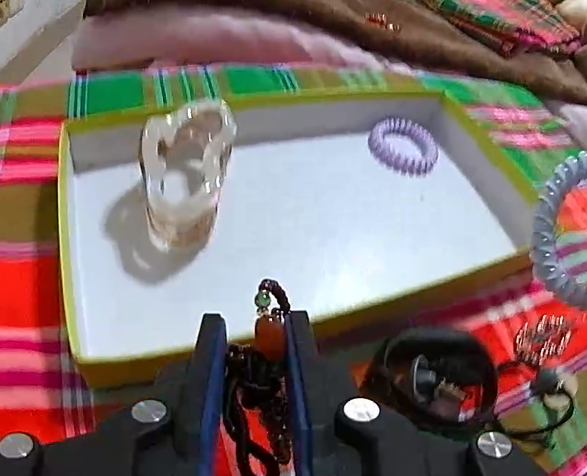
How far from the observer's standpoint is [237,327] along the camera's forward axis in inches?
7.90

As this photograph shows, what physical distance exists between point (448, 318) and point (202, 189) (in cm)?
14.6

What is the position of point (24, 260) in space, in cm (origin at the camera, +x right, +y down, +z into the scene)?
(-13.8, 1.3, 19.6)

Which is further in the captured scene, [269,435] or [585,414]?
[585,414]

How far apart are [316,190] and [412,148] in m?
0.096

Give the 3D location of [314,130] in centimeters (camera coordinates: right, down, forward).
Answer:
(1.5, -7.4, 30.0)

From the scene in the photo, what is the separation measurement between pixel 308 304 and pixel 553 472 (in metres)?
0.163

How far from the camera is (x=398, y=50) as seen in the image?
494 mm

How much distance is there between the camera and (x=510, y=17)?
72.1 cm

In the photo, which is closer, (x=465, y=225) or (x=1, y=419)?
(x=1, y=419)

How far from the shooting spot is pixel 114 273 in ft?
0.671

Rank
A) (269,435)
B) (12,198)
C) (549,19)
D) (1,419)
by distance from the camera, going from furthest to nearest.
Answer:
(549,19)
(12,198)
(1,419)
(269,435)

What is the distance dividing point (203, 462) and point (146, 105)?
272 millimetres

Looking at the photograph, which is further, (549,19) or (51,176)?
(549,19)

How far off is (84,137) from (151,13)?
0.274m

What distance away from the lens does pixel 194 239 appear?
21.3 cm

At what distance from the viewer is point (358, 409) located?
79mm

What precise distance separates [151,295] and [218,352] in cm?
11.3

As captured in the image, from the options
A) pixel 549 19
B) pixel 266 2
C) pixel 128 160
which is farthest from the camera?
pixel 549 19

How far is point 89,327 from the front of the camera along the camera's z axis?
18.4 cm

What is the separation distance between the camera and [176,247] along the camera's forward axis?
8.70 inches

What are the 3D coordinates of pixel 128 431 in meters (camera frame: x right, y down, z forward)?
(-0.029, 0.035, 0.070)

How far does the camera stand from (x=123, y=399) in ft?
0.548
